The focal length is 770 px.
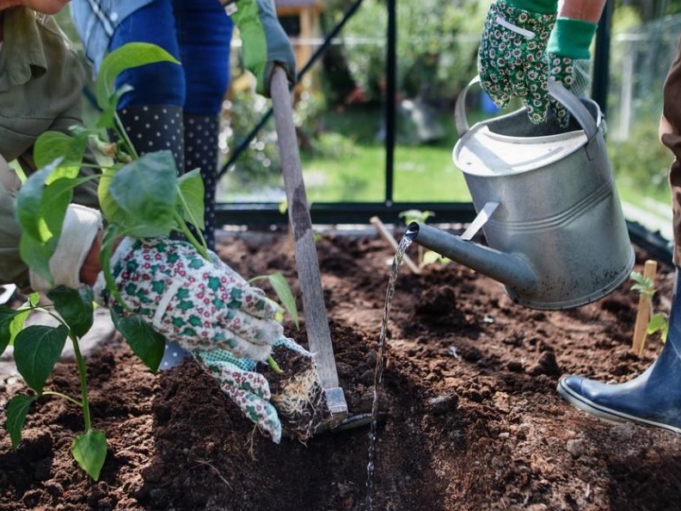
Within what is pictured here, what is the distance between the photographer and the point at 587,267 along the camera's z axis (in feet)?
5.31

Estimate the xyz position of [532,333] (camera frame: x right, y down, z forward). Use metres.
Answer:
(0.52, 0.21, 2.10)

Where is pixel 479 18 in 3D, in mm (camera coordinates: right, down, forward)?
(1183, -2022, 6590)

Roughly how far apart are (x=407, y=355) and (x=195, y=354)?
2.36 feet

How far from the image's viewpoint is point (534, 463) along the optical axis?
142 centimetres

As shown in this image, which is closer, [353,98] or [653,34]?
[653,34]

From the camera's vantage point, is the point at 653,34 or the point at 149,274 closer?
the point at 149,274

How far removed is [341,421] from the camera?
4.88ft

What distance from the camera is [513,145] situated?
5.46 feet

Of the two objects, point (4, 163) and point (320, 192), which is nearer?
point (4, 163)

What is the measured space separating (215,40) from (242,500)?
1.23 meters

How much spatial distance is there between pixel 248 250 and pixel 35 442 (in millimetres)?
1460

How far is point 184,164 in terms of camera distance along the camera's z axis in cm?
210

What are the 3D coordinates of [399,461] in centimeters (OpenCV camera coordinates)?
(11, 40, 150)

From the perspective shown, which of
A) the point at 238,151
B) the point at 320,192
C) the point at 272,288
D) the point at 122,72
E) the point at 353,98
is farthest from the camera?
the point at 353,98

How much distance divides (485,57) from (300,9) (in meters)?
5.59

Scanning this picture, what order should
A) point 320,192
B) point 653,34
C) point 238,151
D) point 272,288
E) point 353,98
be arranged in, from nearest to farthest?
point 272,288
point 238,151
point 653,34
point 320,192
point 353,98

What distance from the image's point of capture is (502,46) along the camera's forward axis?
160 centimetres

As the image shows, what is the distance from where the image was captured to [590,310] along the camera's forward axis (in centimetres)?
229

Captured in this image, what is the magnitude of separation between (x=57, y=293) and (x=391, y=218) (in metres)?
2.01

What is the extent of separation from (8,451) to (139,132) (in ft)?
2.44

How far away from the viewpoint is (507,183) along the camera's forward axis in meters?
1.57

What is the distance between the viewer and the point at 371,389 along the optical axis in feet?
5.25
